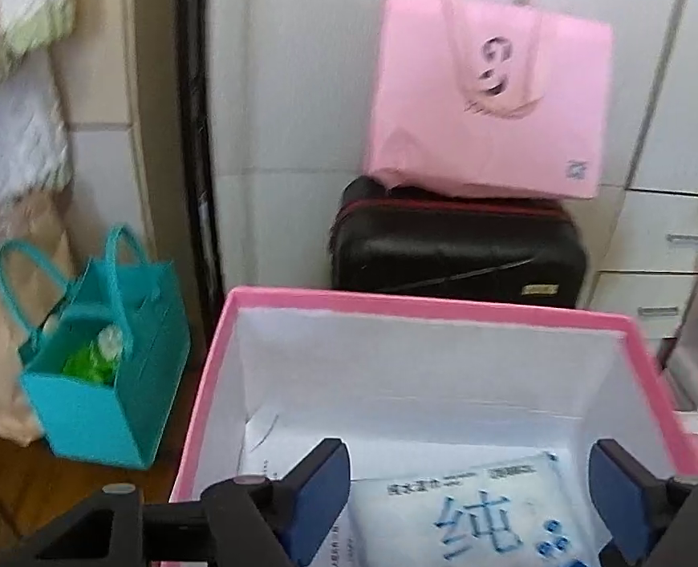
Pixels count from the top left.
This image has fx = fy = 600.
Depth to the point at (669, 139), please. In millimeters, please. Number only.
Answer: 910
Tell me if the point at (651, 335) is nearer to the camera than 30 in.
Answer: No
